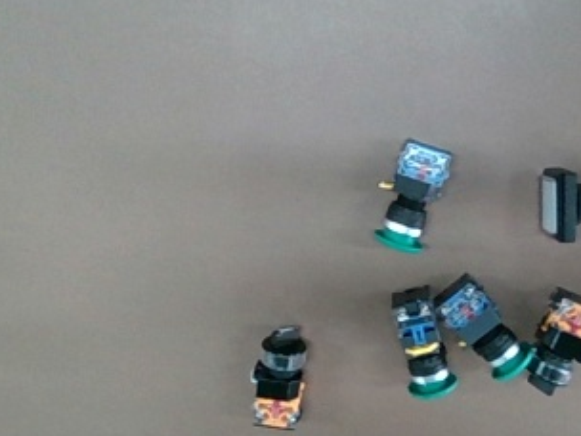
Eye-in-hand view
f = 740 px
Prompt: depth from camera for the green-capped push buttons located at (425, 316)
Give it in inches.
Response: 21 inches

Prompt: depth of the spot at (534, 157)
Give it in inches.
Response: 21 inches

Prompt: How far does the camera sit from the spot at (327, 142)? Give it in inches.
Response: 21 inches

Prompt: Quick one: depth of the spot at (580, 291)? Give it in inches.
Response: 21 inches

